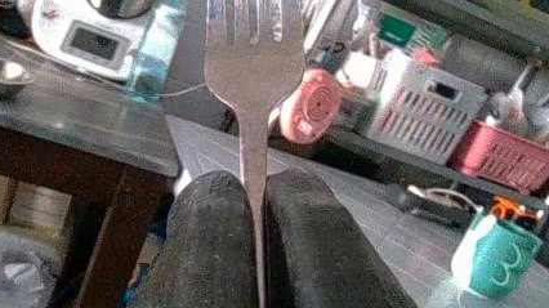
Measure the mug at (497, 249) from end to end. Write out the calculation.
Actual size ≈ 10.8 cm
Opposite edges: (475, 291), (512, 222)
Apparent size = √((512 - 475)² + (291 - 222)²) = 78 px
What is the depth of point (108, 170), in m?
0.743
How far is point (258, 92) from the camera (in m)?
0.116
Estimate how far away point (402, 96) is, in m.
1.096
